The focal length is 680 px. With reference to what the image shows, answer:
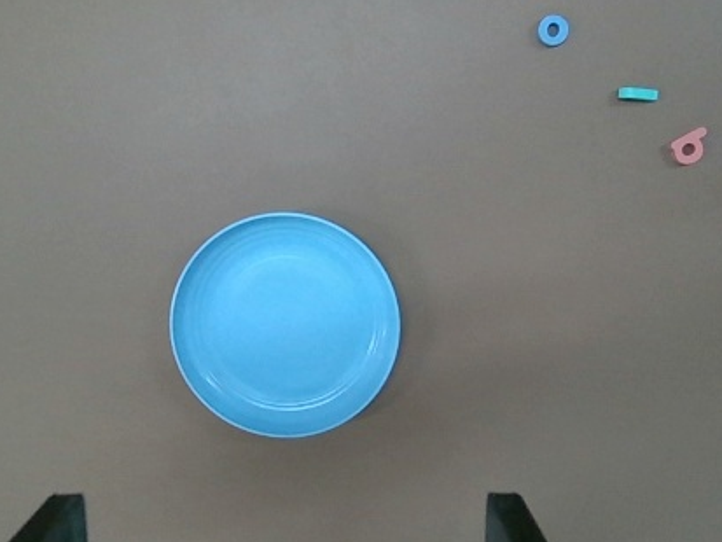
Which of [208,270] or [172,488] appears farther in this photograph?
[172,488]

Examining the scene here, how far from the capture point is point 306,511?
0.630m

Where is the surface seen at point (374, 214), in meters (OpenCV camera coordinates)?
(0.011, -0.050, 0.591)

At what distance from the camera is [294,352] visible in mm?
601

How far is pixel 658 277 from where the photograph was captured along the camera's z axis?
1.996 ft

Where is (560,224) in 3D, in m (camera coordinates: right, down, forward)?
(0.173, -0.041, 0.598)

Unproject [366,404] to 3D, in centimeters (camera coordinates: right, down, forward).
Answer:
(0.4, 11.6, 59.2)

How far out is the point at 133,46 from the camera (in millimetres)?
561

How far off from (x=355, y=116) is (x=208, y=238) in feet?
0.541

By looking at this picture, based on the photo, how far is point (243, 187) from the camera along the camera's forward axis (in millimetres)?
583

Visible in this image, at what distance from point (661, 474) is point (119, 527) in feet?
1.652

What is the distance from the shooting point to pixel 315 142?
0.580 metres

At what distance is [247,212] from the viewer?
58.7cm

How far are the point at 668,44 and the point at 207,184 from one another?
1.349 feet

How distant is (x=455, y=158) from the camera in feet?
1.922

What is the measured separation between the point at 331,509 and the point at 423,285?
0.739 feet

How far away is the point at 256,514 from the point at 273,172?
1.036 ft

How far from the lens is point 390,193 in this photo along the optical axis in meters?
0.588

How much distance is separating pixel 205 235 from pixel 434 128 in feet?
0.718

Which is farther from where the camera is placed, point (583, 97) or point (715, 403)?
point (715, 403)

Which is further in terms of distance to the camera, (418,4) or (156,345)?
(156,345)
